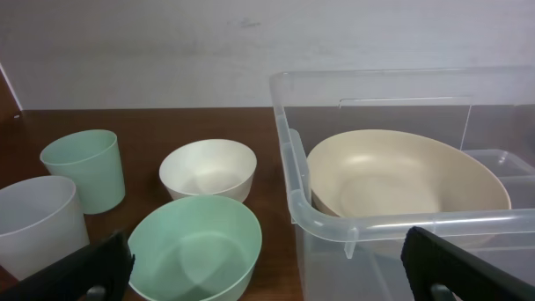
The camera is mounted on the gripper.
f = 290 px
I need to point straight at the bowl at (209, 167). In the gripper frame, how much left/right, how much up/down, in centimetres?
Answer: Left 8.6 centimetres, then down 13.7 centimetres.
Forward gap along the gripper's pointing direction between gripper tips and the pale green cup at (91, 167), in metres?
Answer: Roughly 0.195 metres.
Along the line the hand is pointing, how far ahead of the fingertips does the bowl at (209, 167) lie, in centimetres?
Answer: Roughly 27.7 centimetres.
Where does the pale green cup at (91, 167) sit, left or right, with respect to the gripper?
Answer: Left.
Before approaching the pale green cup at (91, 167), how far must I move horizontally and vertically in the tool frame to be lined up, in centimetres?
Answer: Left 19.5 centimetres, then down 8.8 centimetres.
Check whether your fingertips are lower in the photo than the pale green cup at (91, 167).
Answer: Yes.
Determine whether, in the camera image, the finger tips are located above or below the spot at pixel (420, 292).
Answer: Above.
